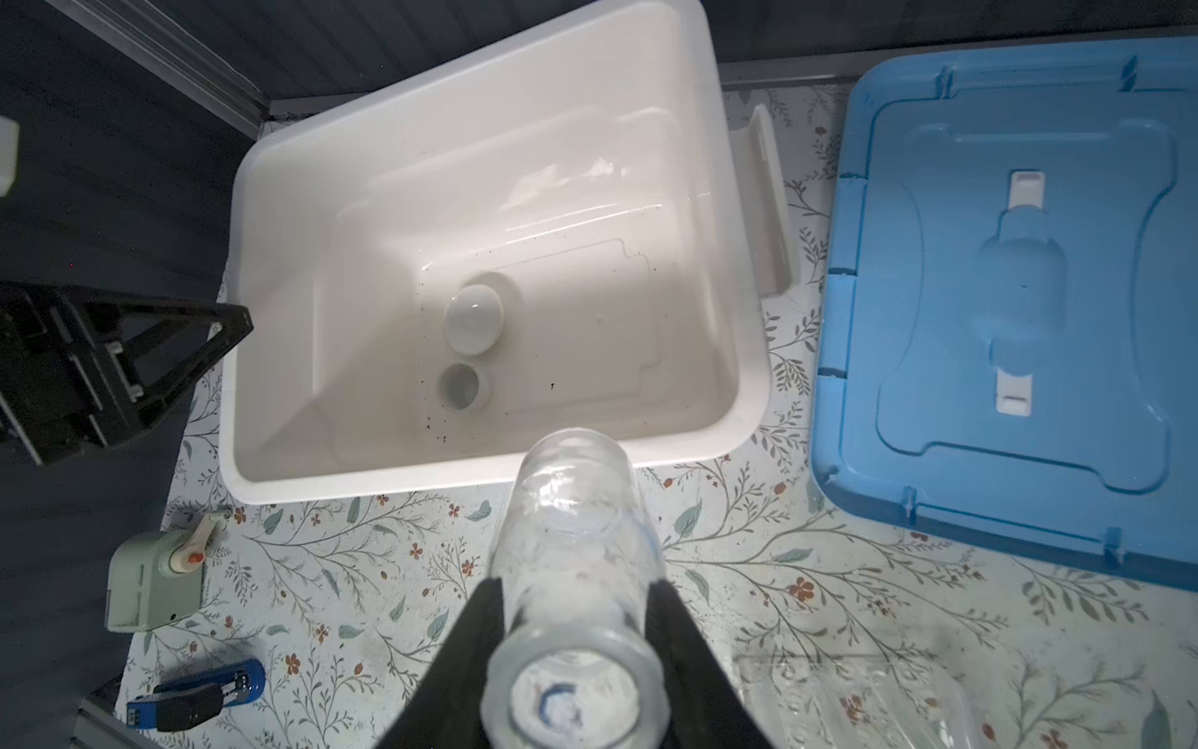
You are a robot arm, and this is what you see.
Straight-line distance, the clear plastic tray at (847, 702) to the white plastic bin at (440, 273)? approx. 18.7in
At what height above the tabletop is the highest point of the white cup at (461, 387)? approx. 1.3in
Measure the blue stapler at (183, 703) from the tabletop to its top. approx. 2.2in
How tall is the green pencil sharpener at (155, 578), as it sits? approx. 2.3in
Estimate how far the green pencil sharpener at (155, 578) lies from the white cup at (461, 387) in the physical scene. approx. 14.7in
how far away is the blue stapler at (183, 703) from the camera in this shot approx. 15.3in
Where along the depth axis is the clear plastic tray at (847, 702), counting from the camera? approx. 11.5in
